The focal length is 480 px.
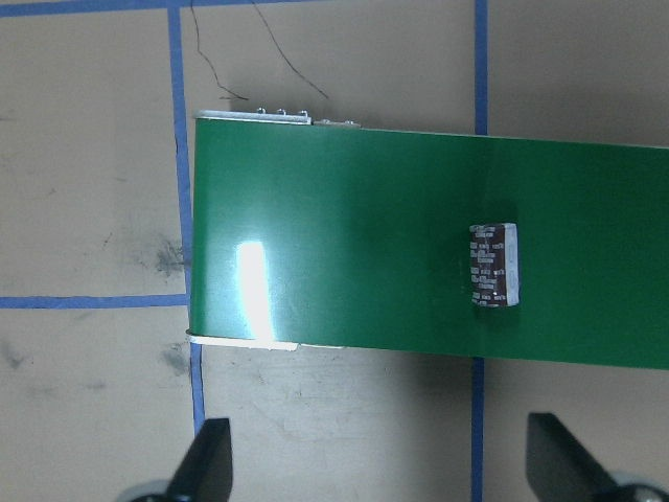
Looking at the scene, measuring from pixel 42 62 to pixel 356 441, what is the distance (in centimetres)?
41.4

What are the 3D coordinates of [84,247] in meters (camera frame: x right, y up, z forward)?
(-0.217, 0.002, 0.412)

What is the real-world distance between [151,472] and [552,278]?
0.38 m

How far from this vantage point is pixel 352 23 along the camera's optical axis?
38.3 centimetres

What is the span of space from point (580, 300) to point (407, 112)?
0.630ft

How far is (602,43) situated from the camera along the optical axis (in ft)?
1.24

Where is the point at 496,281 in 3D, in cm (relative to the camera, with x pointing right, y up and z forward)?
(10.2, -2.1, 31.3)

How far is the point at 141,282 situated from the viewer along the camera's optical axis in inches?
16.28

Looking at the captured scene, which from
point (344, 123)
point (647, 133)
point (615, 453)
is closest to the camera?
point (344, 123)

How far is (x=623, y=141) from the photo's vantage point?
0.39 m

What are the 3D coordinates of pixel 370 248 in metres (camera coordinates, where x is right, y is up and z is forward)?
(0.022, 0.001, 0.335)

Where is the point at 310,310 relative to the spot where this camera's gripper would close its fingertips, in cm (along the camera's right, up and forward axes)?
(-3.2, 1.7, 17.7)

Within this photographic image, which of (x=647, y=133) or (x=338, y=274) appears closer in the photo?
(x=338, y=274)

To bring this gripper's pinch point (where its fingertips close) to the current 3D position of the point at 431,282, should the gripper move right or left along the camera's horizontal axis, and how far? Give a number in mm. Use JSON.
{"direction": "right", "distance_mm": 52}

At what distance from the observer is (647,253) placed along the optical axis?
33.1 cm

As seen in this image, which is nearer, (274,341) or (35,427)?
(274,341)

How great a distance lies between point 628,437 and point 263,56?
1.460 feet

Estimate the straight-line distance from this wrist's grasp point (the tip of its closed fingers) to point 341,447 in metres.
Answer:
0.29

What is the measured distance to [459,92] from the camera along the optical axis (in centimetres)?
38.6

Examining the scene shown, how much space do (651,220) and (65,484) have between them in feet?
1.74

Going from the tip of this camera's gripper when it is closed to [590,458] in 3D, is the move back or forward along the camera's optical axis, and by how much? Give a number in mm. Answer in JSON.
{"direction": "back", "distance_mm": 43}

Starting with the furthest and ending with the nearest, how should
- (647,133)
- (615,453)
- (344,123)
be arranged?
1. (615,453)
2. (647,133)
3. (344,123)

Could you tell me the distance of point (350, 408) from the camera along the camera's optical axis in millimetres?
419

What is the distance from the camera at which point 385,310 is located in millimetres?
336

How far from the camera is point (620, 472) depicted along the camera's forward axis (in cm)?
42.5

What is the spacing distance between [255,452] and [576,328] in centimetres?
28.4

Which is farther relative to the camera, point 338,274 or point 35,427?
point 35,427
